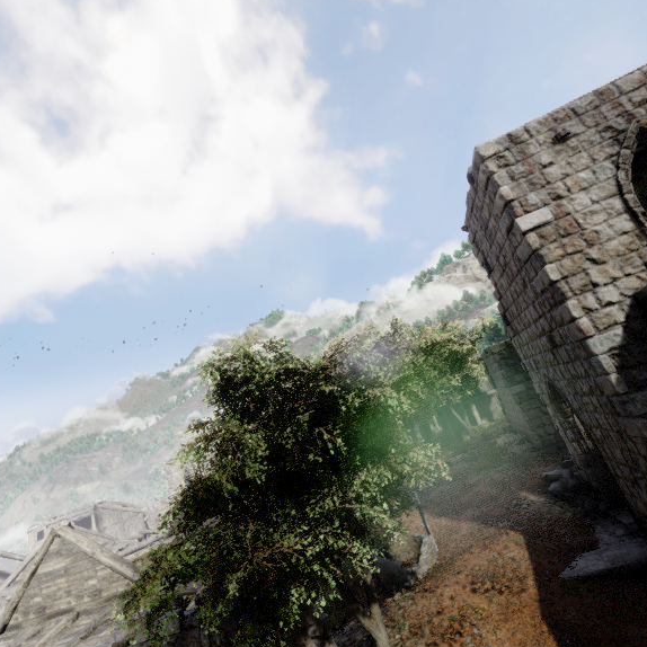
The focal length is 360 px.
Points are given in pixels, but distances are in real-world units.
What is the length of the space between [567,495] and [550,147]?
10.8 meters

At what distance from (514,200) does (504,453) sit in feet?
44.6

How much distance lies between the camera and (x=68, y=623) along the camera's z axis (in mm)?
13197

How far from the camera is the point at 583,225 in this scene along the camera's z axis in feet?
24.8

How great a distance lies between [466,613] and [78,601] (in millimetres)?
13977

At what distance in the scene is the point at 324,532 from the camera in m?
6.15

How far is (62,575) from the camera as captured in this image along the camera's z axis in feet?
46.2

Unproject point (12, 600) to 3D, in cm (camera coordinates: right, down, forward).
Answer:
(-1223, 1089, 1464)

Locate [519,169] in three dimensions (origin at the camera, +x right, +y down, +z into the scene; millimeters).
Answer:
(4508, -3552, 8171)

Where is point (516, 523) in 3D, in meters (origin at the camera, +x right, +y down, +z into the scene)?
(5.74, 5.93, 10.69)

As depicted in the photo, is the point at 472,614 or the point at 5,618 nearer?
the point at 472,614

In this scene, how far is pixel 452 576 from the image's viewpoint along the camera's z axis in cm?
954

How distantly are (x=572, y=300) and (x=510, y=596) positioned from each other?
6.85 metres

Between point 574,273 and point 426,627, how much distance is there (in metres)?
8.53

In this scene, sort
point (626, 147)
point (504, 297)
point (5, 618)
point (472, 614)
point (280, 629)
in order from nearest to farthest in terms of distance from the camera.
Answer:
1. point (280, 629)
2. point (626, 147)
3. point (472, 614)
4. point (504, 297)
5. point (5, 618)

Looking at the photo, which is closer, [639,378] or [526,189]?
[639,378]

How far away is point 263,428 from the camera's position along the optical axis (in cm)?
648

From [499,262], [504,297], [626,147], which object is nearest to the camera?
[626,147]

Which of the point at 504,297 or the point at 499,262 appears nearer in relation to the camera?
the point at 499,262

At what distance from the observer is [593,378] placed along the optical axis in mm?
7704

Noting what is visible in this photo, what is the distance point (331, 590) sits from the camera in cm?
1244

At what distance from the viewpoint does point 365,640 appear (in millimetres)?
8812

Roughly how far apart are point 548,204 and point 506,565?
28.9ft
